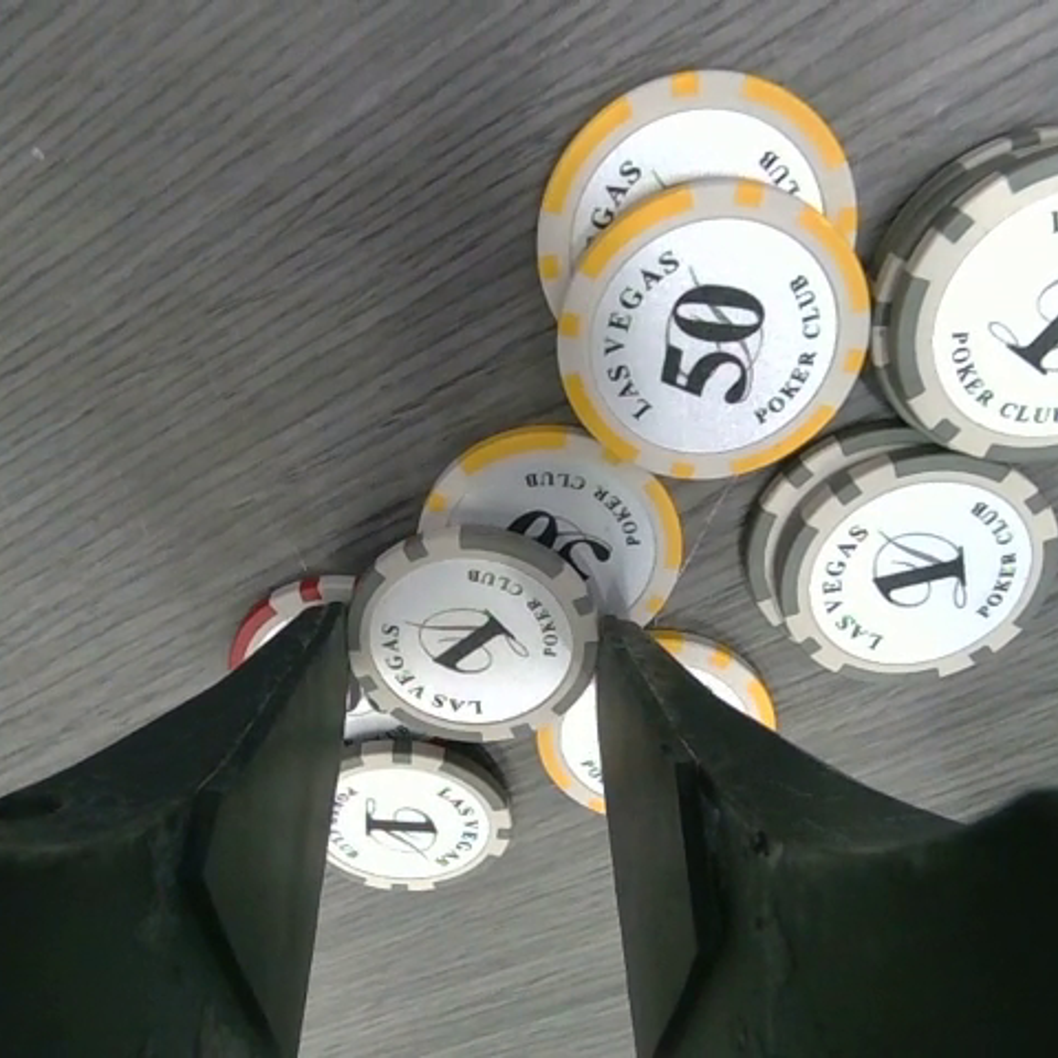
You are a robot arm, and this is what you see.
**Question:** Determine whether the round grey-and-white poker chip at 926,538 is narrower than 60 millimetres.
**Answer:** yes

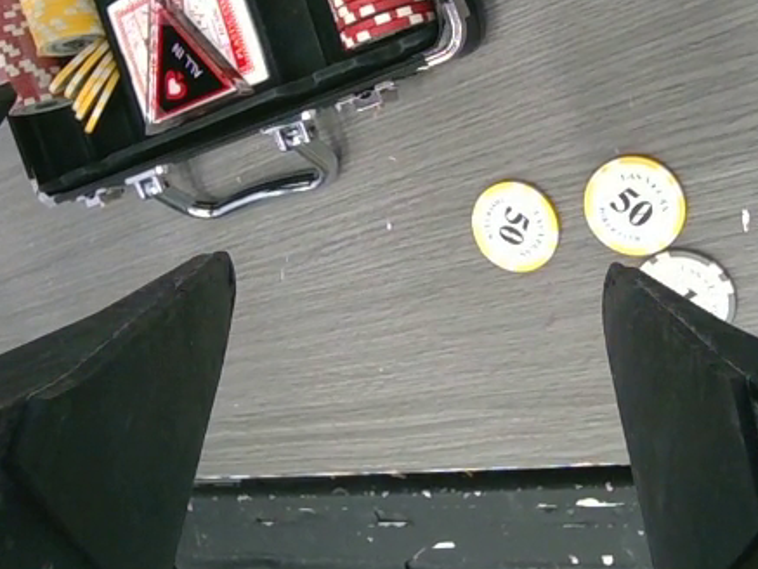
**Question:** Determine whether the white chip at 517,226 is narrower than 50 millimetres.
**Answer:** yes

